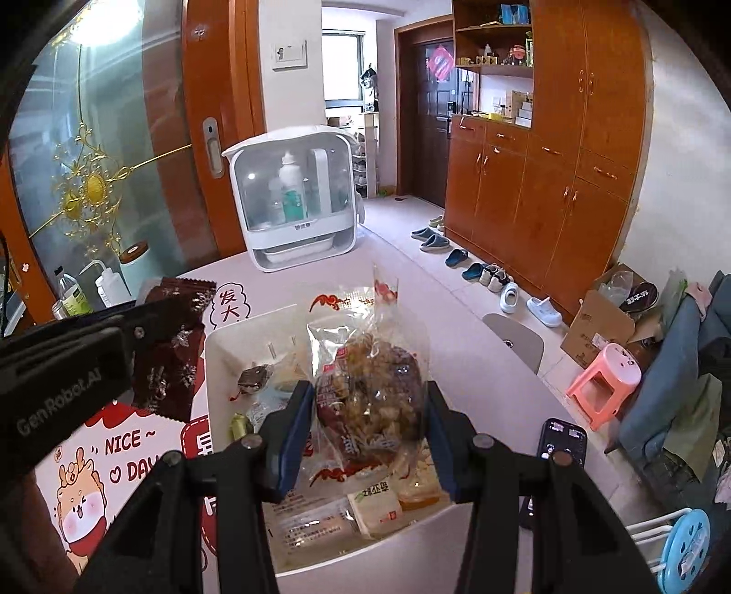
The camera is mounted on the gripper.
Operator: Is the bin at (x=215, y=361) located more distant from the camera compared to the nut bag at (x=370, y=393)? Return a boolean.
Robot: true
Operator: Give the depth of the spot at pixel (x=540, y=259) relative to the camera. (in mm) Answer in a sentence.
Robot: The distance between the lens and the spot at pixel (x=540, y=259) is 1516 millimeters.
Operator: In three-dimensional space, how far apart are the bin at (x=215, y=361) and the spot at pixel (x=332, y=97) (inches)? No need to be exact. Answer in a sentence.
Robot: As the crow flies, the bin at (x=215, y=361) to the spot at pixel (x=332, y=97) is 130 inches.
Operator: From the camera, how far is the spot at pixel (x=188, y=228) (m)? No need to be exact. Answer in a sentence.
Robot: The spot at pixel (x=188, y=228) is at a depth of 0.63 meters.
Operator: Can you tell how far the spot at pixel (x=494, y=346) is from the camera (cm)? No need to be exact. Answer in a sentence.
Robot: The camera sees the spot at pixel (x=494, y=346) at a depth of 43 centimeters.
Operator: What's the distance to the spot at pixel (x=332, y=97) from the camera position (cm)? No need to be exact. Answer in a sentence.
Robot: The z-distance from the camera to the spot at pixel (x=332, y=97) is 245 centimeters.
